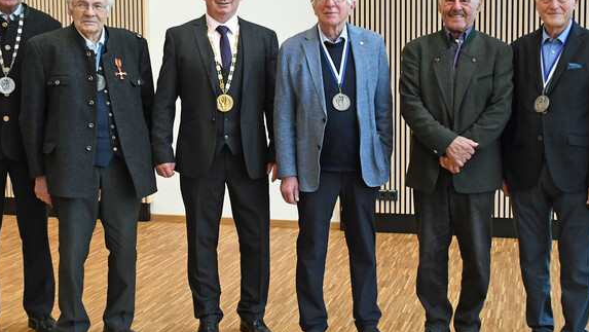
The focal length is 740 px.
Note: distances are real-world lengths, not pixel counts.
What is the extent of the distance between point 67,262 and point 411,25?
4.10 metres

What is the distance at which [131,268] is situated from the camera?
363cm

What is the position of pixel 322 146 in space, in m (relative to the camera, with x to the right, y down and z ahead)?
(0.13, -0.09, 3.38)

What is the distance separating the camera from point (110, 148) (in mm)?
3475

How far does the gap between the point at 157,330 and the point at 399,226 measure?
10.8 ft

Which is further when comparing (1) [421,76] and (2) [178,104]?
(2) [178,104]

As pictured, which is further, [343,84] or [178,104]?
[178,104]

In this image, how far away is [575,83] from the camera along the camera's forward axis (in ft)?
10.2

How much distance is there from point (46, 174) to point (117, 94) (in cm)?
49

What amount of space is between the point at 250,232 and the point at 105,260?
225cm

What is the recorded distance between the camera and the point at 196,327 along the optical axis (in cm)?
392

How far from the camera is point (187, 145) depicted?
3.56 meters

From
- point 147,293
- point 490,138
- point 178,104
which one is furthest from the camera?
point 178,104

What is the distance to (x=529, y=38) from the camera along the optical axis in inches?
130

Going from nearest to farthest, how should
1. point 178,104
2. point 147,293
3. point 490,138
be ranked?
1. point 490,138
2. point 147,293
3. point 178,104

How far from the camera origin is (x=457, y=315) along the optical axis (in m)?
3.46

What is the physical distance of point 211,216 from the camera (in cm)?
362

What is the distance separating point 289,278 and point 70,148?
206 cm

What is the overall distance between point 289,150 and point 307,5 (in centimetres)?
367

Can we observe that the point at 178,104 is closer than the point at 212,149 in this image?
No

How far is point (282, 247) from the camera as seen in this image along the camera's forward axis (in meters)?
6.02

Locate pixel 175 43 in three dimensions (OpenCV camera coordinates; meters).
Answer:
(-0.57, -0.59, 3.58)

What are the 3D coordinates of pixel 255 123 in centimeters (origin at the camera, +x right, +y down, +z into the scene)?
(-19, -20, 356)
